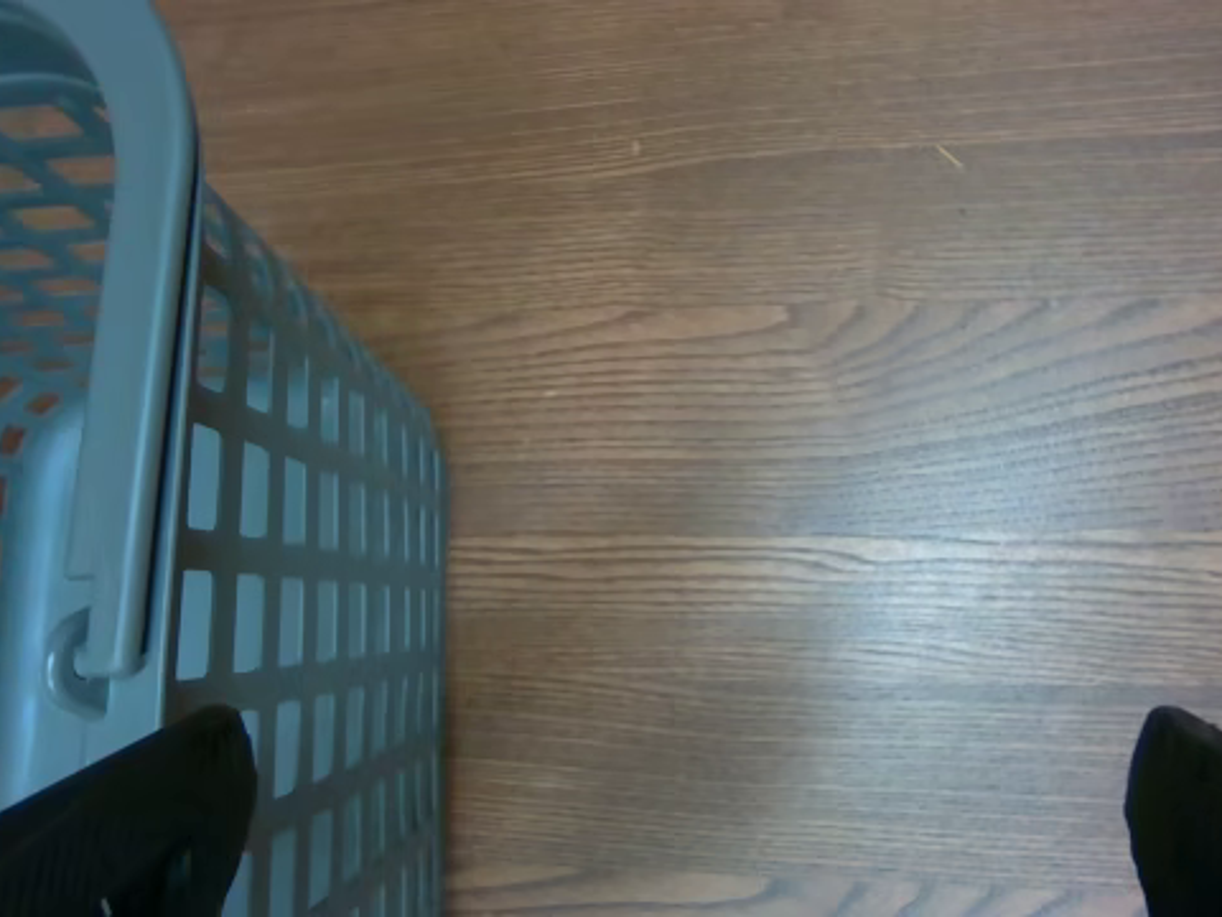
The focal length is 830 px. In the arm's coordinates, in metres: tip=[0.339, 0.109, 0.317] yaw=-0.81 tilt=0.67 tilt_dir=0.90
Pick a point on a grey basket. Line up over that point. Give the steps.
Grey basket: at (156, 508)
Going straight down, the gripper lands at: (746, 660)
Gap right in the picture ≈ -0.107 m
Gap up in the picture ≈ 0.036 m
Picture right, in the arm's axes = (cos(yaw), sin(yaw)) = (cos(-0.81), sin(-0.81)) = (0.689, -0.724)
Picture up, in the arm's axes = (-sin(yaw), cos(yaw)) = (0.724, 0.689)
Move = gap right × picture right + gap up × picture up = -0.107 × (0.689, -0.724) + 0.036 × (0.724, 0.689) = (-0.048, 0.102) m
Target = tip + move = (0.339, 0.109) + (-0.048, 0.102) = (0.291, 0.211) m
Distance to move = √((-0.048)² + 0.102²) = 0.113 m
Already lined up (within 0.02 m)? 0.113 ≥ 0.02, so no
